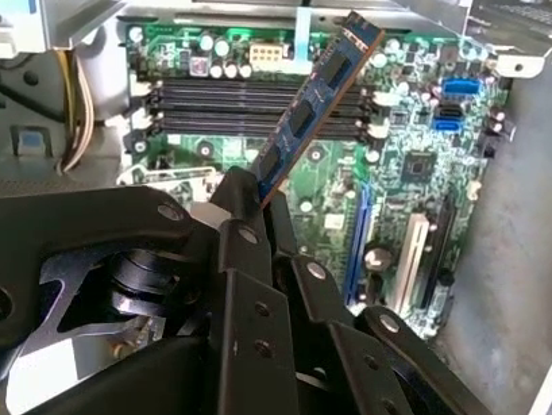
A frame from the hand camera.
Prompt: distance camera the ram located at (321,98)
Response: 14.2 cm.

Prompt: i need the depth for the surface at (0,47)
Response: 17.6 cm.

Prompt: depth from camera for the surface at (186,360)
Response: 8.1 cm.

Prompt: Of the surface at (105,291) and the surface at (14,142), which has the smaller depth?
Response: The surface at (105,291).

